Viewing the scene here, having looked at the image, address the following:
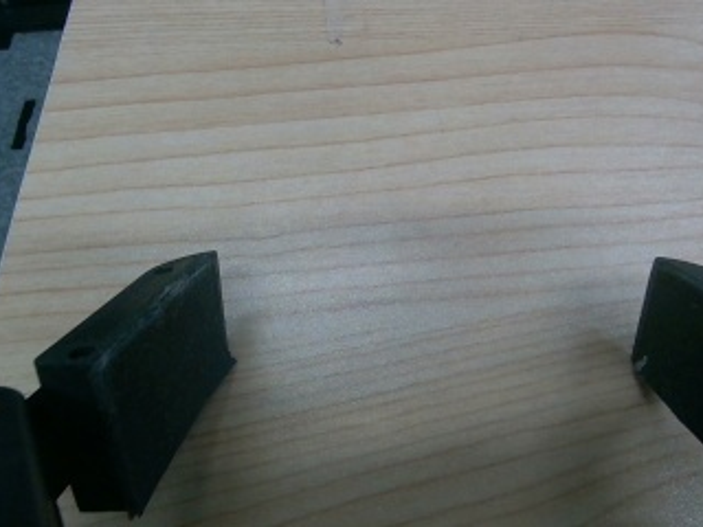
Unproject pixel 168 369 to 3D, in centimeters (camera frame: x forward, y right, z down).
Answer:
(7.3, -2.7, 1.6)

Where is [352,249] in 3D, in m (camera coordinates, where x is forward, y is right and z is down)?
(0.114, 0.000, -0.003)

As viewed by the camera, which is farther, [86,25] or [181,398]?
[86,25]

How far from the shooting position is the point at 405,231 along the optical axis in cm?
11.5

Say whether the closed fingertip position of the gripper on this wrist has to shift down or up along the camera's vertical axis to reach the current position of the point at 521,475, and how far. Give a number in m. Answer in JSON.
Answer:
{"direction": "down", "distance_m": 0.034}

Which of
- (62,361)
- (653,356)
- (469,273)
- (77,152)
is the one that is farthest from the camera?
(77,152)

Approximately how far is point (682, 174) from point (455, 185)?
0.060 metres

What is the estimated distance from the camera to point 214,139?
0.426 ft

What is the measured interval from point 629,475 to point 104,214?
0.131m

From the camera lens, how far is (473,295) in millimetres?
107

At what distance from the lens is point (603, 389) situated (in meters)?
0.096

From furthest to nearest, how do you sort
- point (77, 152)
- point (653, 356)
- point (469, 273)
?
1. point (77, 152)
2. point (469, 273)
3. point (653, 356)

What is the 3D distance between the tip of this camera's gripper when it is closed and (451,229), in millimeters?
17

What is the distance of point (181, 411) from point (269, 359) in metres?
0.029

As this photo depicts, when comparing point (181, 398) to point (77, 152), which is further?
point (77, 152)

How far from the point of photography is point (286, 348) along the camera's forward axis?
105 mm

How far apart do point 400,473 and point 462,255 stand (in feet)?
0.163

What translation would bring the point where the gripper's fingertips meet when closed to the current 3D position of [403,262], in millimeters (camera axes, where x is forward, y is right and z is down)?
(-1, -6, -8)

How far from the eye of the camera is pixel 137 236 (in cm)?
11.9

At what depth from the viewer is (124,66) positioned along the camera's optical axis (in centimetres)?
14.2

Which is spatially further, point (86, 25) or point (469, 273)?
point (86, 25)

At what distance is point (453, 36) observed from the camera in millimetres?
142

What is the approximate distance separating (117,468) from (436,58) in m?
0.127

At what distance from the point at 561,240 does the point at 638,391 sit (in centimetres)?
3.8

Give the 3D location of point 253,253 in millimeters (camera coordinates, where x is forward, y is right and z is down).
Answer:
(115, -23, -2)

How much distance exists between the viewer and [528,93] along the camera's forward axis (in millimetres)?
131

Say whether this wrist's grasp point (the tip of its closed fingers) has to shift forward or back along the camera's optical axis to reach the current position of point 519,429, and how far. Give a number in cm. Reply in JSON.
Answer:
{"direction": "back", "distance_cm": 1.8}
